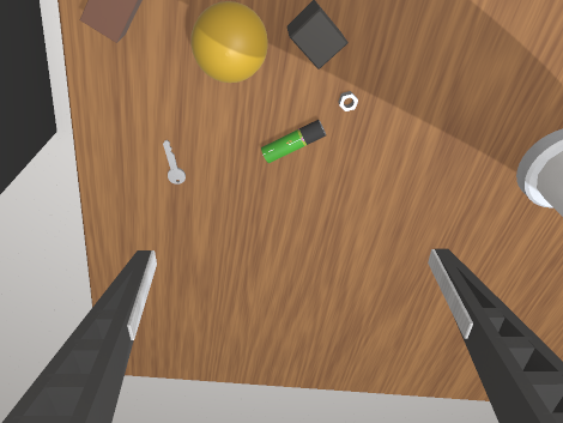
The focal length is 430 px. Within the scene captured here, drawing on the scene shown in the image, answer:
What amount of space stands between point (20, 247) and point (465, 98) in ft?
5.163

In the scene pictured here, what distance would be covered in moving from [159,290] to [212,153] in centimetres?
21.8

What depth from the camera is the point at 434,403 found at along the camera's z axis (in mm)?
2209

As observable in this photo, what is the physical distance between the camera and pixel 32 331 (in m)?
1.769

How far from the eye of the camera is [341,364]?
670 mm

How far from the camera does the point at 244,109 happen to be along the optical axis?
418 millimetres

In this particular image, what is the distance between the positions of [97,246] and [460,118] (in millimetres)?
432

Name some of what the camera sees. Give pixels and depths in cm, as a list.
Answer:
- nut (347, 106): 41.8 cm
- ball (229, 42): 32.0 cm
- key (174, 168): 45.0 cm
- block (316, 35): 34.0 cm
- battery (294, 141): 42.3 cm

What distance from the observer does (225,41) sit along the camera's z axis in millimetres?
320

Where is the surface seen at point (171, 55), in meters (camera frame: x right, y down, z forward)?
(-0.101, -0.143, 0.384)

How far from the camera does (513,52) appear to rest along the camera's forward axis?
40.0 centimetres

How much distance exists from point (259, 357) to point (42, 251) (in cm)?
120.5

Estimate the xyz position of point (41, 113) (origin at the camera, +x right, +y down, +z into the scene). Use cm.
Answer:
(-65.7, -26.8, 113.2)

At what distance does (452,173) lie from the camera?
1.557 feet

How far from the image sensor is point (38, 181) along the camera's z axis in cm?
135.0
